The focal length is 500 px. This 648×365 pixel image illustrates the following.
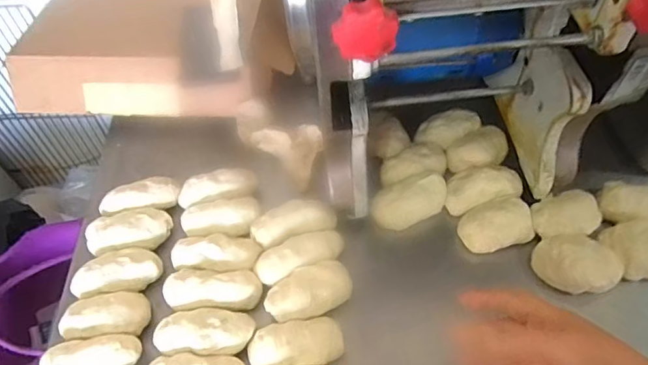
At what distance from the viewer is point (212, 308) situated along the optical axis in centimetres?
53.1

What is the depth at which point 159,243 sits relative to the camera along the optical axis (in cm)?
60.4

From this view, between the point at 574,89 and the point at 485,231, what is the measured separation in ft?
0.579

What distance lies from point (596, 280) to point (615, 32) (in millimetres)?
257

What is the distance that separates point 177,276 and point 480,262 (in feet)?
1.152

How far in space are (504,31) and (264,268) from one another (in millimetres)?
372

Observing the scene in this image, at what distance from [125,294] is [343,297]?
0.778 feet

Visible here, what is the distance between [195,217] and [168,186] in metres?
0.069

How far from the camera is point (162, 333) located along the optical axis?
52.0 centimetres

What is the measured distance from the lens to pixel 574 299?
55.1cm

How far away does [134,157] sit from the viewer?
0.718 m

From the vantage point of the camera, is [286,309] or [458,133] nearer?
[286,309]

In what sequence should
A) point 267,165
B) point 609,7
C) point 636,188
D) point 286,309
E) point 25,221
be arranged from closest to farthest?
point 609,7
point 286,309
point 636,188
point 267,165
point 25,221

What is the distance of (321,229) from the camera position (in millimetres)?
591

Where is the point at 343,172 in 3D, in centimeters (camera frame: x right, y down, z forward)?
(2.2, -1.1, 55.4)

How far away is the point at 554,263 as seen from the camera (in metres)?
0.539

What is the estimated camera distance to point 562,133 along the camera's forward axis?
1.757 feet

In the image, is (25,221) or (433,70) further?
(25,221)

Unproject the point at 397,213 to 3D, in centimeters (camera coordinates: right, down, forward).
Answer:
(8.6, 3.6, 58.2)

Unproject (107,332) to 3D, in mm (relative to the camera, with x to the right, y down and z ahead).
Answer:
(-225, 156, 521)

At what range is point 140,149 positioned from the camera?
719 millimetres

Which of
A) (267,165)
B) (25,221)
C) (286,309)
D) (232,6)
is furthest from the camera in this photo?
(25,221)

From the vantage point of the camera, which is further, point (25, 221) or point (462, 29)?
point (25, 221)
